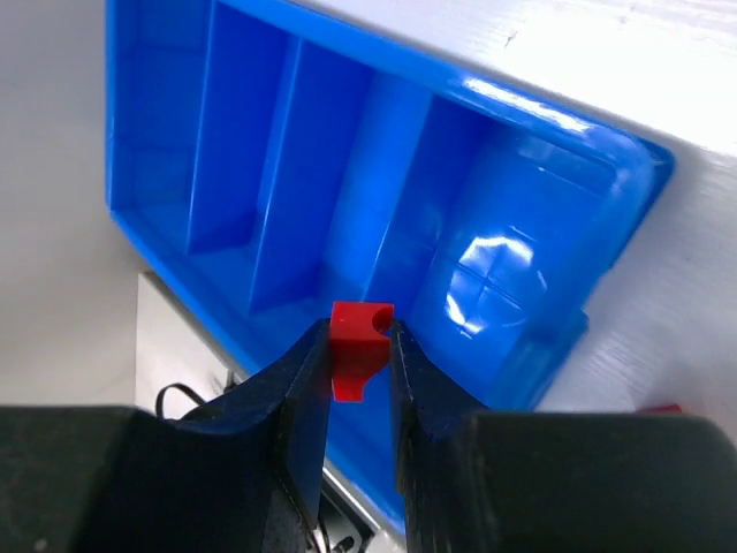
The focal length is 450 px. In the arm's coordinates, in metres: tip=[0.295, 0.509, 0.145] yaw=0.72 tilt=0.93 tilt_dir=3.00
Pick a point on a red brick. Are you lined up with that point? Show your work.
Red brick: at (359, 333)
Where the gripper would land if it went straight down: (518, 273)
Gap right in the image ≈ 0.008 m (measured in the arm's xy plane; from this camera angle, the point appears left of the landing spot)
Gap up in the image ≈ 0.003 m
Image right, in the arm's axes = (cos(yaw), sin(yaw)) = (cos(0.72), sin(0.72)) = (0.752, 0.659)
Image up, in the arm's axes = (-sin(yaw), cos(yaw)) = (-0.659, 0.752)
Move = gap right × image right + gap up × image up = 0.008 × (0.752, 0.659) + 0.003 × (-0.659, 0.752) = (0.004, 0.008) m
Target = tip + move = (0.295, 0.509) + (0.004, 0.008) = (0.299, 0.517) m
Distance to move = √(0.004² + 0.008²) = 0.009 m
Lined up (within 0.02 m)? 0.009 < 0.02, so yes
